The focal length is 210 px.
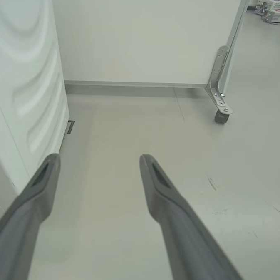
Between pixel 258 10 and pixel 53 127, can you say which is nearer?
pixel 53 127

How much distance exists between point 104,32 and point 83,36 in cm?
8.0

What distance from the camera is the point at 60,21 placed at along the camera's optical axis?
2.315 feet

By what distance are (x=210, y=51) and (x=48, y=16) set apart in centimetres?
58.8

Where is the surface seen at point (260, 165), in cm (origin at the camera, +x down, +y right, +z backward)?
(7.9, 35.3, -69.7)

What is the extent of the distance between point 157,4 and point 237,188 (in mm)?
620

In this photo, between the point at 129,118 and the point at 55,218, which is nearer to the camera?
the point at 55,218

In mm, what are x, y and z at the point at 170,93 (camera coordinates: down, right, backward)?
(-213, 131, -1015)

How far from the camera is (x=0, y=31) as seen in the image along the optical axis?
0.899 ft

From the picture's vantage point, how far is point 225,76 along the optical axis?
91.2 cm

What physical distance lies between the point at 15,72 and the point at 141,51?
22.48 inches

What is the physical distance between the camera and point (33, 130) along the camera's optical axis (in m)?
0.408

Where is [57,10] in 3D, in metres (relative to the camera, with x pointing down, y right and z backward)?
(-0.450, -0.280, -0.683)

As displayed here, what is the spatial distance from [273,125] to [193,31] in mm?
455

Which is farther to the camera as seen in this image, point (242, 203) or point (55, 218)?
point (242, 203)

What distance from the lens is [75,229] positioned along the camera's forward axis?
0.448m

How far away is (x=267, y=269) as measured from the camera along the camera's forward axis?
45.2 cm

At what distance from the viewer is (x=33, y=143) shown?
40.4cm

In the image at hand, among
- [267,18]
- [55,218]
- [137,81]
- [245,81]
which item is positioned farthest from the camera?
[267,18]

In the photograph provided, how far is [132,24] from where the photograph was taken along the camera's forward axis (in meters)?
0.746

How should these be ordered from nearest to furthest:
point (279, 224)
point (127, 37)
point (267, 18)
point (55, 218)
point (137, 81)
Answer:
point (55, 218), point (279, 224), point (127, 37), point (137, 81), point (267, 18)

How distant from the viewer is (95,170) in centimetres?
59.9

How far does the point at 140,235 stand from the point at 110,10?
0.709m
